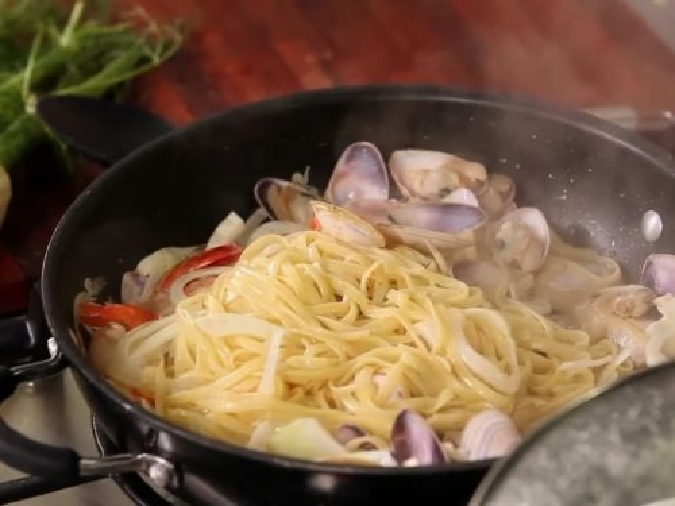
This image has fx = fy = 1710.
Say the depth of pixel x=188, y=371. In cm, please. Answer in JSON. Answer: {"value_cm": 75.1}
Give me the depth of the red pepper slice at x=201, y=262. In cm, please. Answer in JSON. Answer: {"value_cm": 81.2}
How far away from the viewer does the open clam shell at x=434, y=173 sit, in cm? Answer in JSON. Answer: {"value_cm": 85.1}
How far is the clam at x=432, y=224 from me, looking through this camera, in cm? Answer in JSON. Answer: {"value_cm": 82.4}
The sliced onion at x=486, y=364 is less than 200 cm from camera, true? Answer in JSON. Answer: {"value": true}
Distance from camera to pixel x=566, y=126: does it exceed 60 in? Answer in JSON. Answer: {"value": false}
